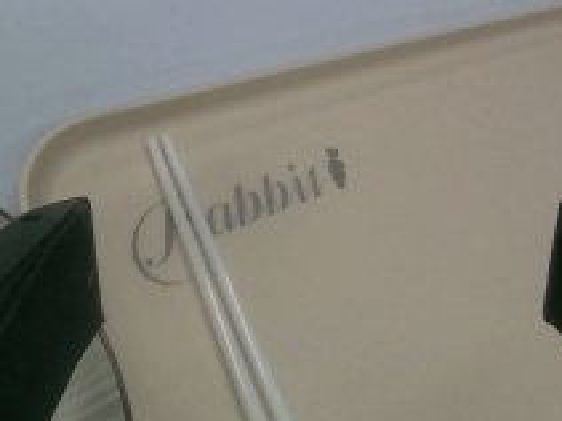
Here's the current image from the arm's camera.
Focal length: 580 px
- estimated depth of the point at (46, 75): 8.6in.
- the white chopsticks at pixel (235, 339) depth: 7.5in.
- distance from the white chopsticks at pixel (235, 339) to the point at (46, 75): 4.9in.
